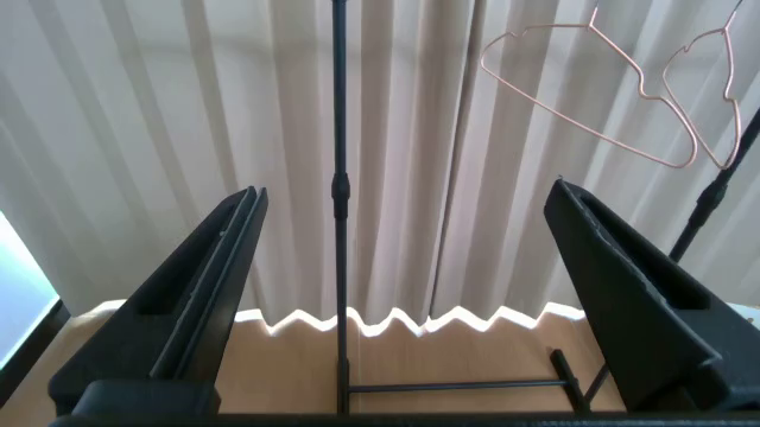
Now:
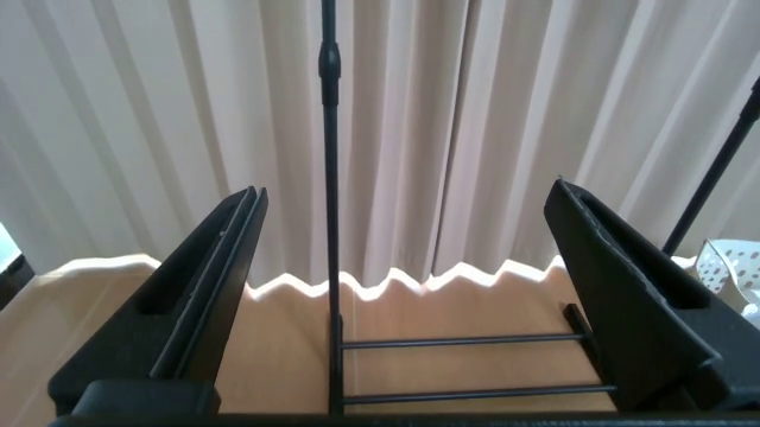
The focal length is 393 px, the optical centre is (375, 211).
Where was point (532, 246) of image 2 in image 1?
[525, 295]
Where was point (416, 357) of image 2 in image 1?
[415, 400]
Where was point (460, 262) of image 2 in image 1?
[457, 306]
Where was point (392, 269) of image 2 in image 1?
[394, 309]
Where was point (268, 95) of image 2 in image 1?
[286, 171]
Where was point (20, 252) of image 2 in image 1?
[58, 296]
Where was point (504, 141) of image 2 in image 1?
[496, 208]
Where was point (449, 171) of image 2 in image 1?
[447, 234]
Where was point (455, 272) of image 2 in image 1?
[452, 315]
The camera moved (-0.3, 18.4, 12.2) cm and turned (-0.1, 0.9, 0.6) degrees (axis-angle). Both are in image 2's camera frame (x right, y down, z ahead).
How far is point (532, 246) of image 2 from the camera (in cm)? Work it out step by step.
Match in image 1: (525, 295)
Lens distortion: small
Corrected for the turn = (525, 295) rotated by (0.1, -0.9, -0.6) degrees = (519, 292)
Shift in y = 292 − 246 = 46 px
Pixels from centre = 292 − 211 = 81 px
Depth = (focal length × move down − pixels from centre × move ahead) / shift = (393 × 18.4 − 81 × 12.2) / 46 = (7231.2 − 988.2) / 46 = 6243 / 46 = 135.7 cm
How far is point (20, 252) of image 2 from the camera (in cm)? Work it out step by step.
Match in image 1: (58, 296)
Lens distortion: small
Corrected for the turn = (58, 296) rotated by (0.1, -0.9, -0.6) degrees = (49, 300)
Shift in y = 300 − 252 = 48 px
Pixels from centre = 300 − 211 = 89 px
Depth = (focal length × move down − pixels from centre × move ahead) / shift = (393 × 18.4 − 89 × 12.2) / 48 = (7231.2 − 1085.8) / 48 = 6145.4 / 48 = 128.0 cm
